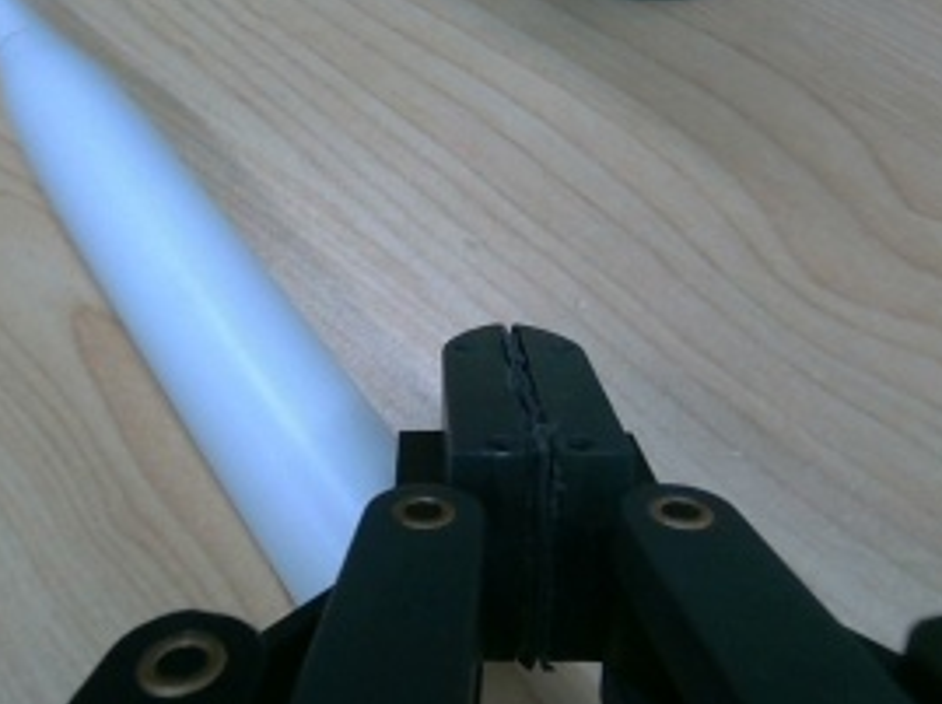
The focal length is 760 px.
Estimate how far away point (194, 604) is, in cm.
11.9
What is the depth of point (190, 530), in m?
0.125
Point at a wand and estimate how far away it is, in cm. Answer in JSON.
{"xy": [176, 295], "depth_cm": 13.3}
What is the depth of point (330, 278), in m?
0.144
